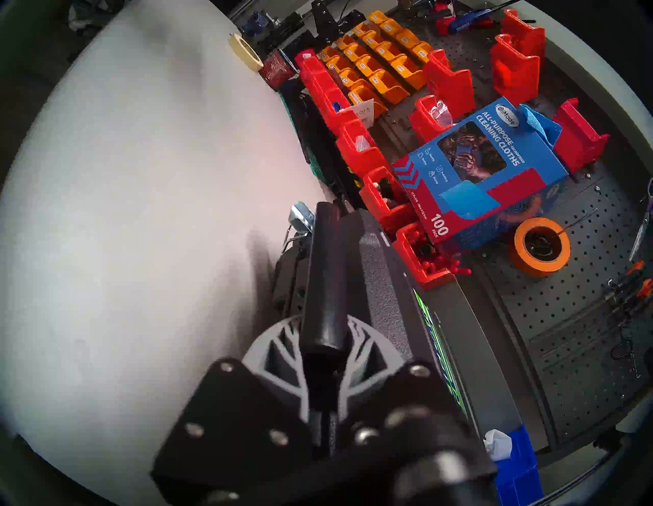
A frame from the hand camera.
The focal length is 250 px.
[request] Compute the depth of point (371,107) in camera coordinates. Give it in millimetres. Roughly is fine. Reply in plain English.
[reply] The range from the camera to point (371,107) is 619 mm.
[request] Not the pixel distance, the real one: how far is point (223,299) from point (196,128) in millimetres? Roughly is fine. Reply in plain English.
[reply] Measured in 3D, the distance from point (223,299) to point (196,128) is 204 mm.
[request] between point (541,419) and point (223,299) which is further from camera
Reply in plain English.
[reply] Between point (223,299) and point (541,419), the one that lies farther from the camera is point (541,419).
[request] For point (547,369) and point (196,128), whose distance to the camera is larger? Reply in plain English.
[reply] In terms of distance to the camera, between point (547,369) and point (196,128) the larger belongs to point (547,369).
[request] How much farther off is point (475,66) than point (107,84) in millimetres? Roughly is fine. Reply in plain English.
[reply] Relative to the camera, point (475,66) is deeper than point (107,84) by 429 mm.
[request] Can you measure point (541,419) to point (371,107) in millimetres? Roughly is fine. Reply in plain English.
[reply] The real-world distance between point (541,419) and point (371,107) is approximately 817 mm.
